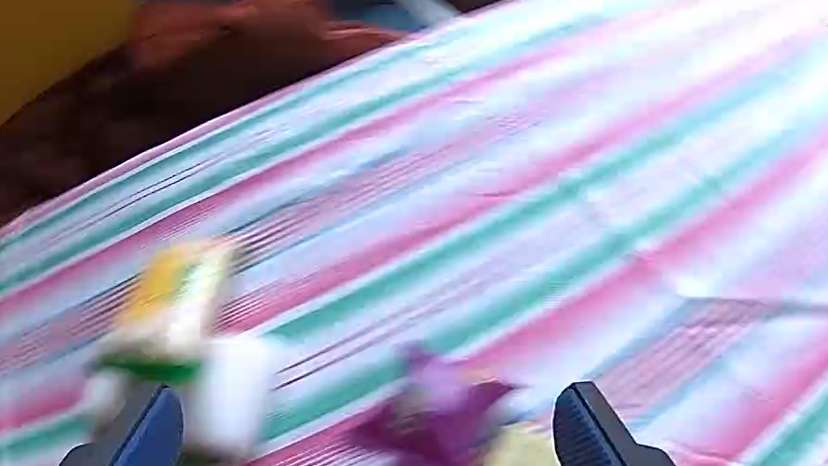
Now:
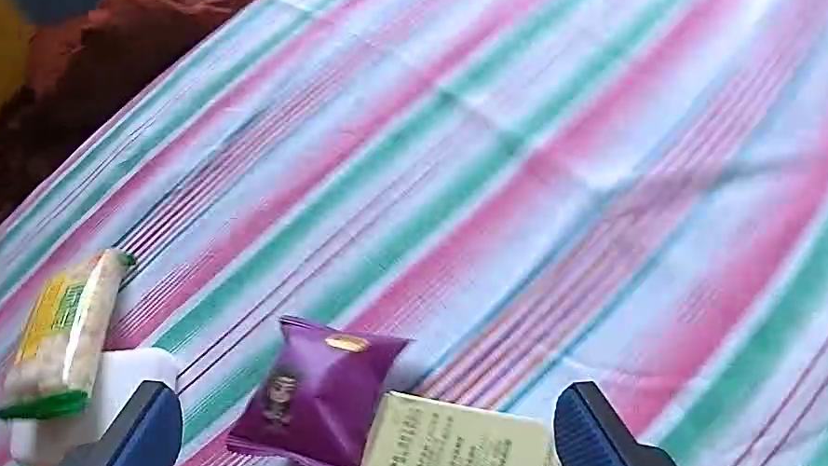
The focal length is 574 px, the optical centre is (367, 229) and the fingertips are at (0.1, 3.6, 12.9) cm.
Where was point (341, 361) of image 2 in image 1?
[463, 388]
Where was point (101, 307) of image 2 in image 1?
[217, 287]
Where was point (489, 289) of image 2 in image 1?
[587, 357]
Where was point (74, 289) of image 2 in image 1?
[192, 264]
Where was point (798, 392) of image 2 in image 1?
out of view
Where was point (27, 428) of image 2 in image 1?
[111, 381]
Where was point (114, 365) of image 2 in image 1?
[220, 344]
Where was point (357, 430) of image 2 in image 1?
[464, 449]
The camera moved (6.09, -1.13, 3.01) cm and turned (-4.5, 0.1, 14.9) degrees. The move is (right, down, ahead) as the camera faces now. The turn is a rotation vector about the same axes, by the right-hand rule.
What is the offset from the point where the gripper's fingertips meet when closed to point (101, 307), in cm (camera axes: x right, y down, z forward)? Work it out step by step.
Match in image 1: (217, 287)
Lens distortion: too large to triangulate
Depth ≈ 25.6 cm
Right of the camera ≈ -12.9 cm
Down from the camera ≈ 3.8 cm
From the fingertips = (right, down, depth) − fingertips = (-12.9, 3.8, 25.6) − (0.1, 3.6, 12.9) = (-13.0, 0.2, 12.7) cm
Would closing now pinch that exact spot? no
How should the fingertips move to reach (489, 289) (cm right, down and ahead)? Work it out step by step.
Match in image 1: (587, 357)
Lens distortion: too large to triangulate
Depth ≈ 21.0 cm
Right of the camera = (x − centre x) × depth ÷ focal length = (489 − 367) × 21.0 ÷ 574 = 4.5 cm
Down from the camera = (y − centre y) × depth ÷ focal length = (289 − 229) × 21.0 ÷ 574 = 2.2 cm
From the fingertips = (right, down, depth) − fingertips = (4.5, 2.2, 21.0) − (0.1, 3.6, 12.9) = (4.4, -1.4, 8.1) cm
Would closing now pinch that exact spot? no
